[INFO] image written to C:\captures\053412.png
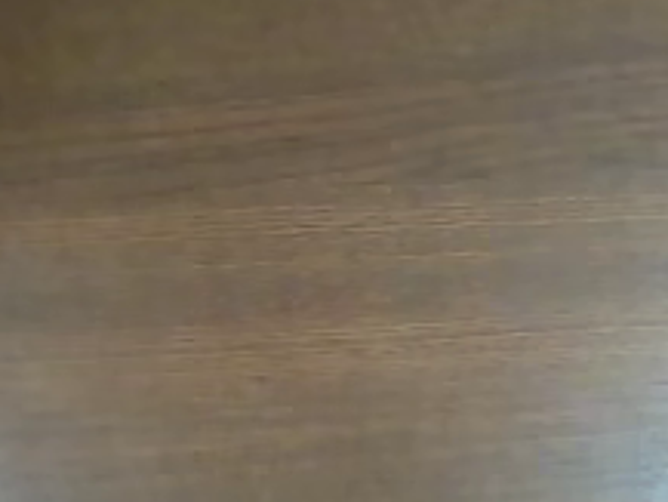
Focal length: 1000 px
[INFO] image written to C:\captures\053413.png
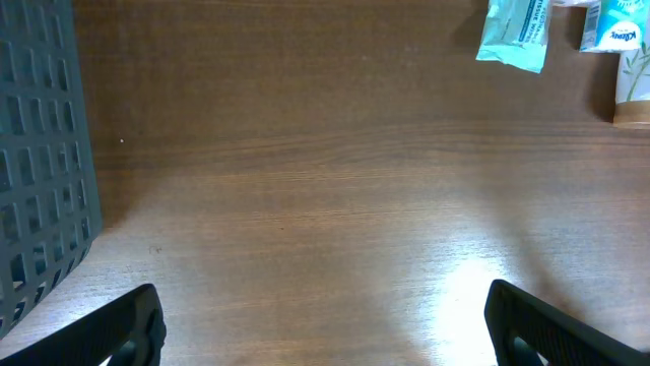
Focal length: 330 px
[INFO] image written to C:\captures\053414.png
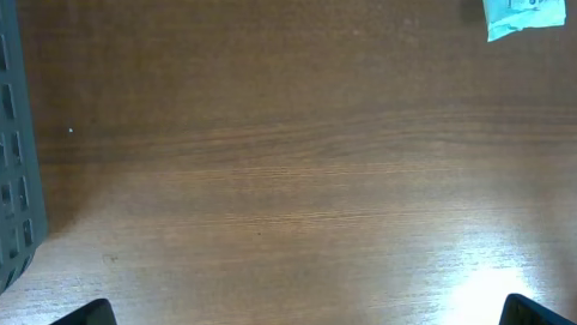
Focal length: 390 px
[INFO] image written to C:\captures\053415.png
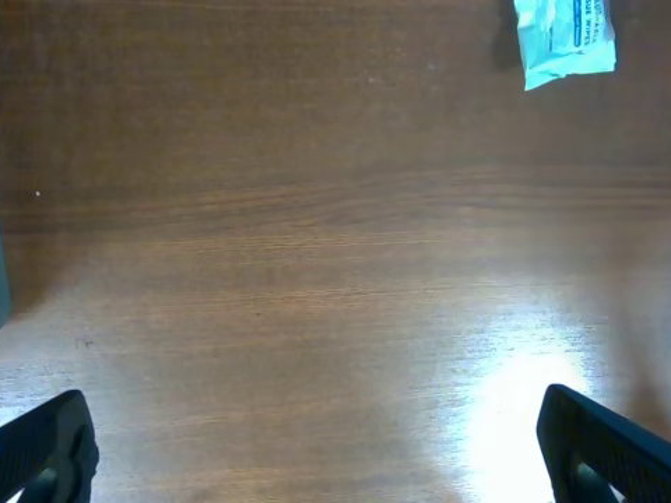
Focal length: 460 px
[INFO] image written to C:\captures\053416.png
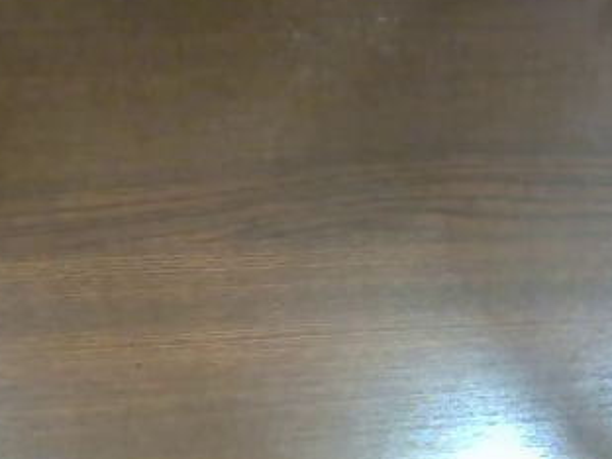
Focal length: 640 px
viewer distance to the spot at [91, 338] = 37 centimeters.
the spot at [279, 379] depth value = 40 centimeters.
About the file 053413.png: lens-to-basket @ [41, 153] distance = 27 centimeters.
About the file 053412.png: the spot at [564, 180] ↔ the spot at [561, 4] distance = 7 centimeters.
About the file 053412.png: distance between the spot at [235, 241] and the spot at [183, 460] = 9 centimeters.
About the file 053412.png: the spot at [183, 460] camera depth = 40 centimeters.
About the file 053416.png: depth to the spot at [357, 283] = 40 centimeters.
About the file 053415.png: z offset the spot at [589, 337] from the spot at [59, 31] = 10 centimeters.
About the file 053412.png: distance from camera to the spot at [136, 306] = 39 centimeters.
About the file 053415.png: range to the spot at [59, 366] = 38 centimeters.
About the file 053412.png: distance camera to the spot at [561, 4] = 37 centimeters.
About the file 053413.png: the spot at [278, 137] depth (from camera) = 37 centimeters.
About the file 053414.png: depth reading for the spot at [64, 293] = 39 centimeters.
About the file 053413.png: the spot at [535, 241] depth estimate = 43 centimeters.
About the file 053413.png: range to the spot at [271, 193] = 38 centimeters.
